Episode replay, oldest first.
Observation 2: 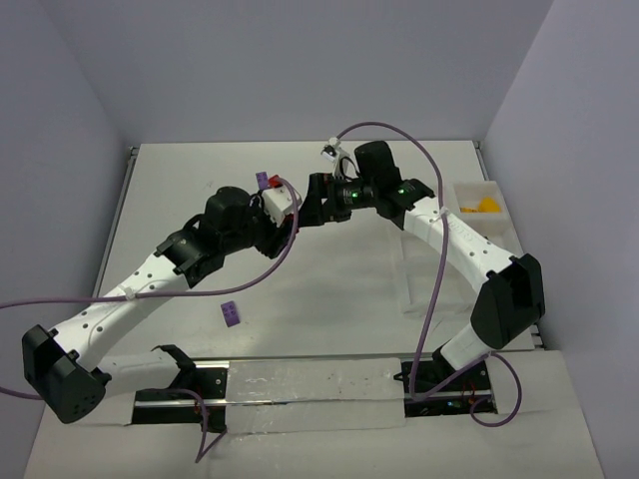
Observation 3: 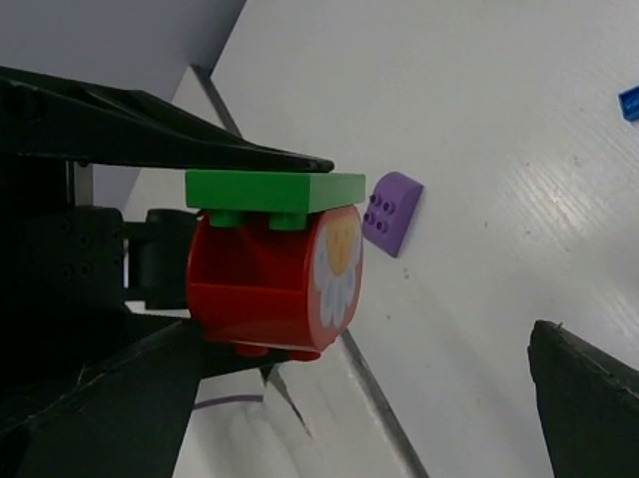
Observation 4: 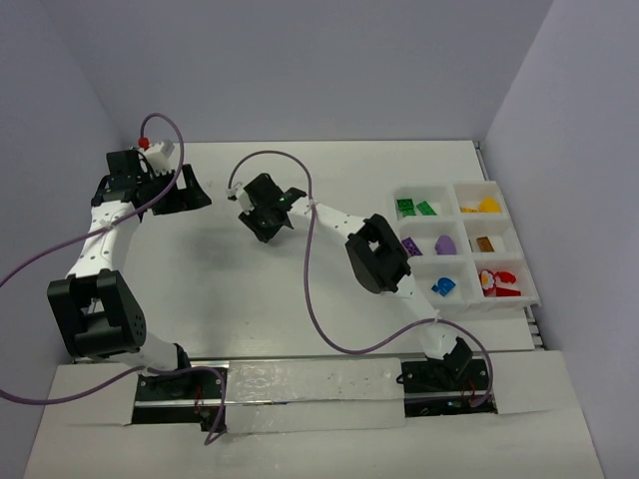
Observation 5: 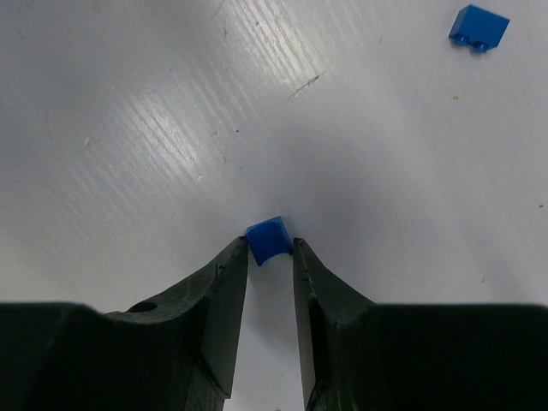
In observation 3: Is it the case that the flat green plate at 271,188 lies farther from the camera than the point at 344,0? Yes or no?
no
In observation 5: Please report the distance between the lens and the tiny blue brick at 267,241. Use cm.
~14 centimeters
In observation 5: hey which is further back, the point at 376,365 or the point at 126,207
the point at 126,207
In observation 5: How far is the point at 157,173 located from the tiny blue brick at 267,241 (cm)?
~5 centimeters
